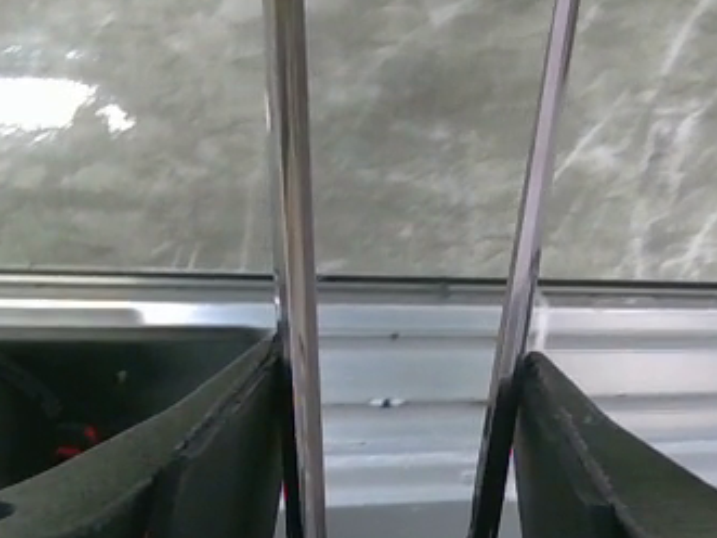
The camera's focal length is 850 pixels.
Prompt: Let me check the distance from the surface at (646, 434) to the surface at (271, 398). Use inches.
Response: 10.7

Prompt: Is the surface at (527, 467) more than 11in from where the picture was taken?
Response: No

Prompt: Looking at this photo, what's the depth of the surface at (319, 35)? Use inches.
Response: 10.9

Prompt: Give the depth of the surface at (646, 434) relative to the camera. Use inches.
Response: 14.1

